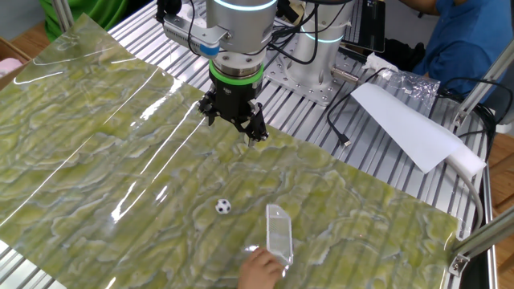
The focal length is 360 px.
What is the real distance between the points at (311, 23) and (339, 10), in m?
0.09
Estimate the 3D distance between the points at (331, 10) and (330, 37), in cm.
8.3
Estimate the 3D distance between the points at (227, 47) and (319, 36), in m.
0.57
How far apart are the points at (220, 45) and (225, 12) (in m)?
0.05
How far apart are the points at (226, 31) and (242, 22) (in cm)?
2.8
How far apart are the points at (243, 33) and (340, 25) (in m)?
0.58
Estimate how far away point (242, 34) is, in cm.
49.6
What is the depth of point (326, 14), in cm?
95.7
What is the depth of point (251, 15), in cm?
48.4
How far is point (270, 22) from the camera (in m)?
0.50
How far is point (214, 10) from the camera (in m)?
0.48
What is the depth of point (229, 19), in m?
0.48
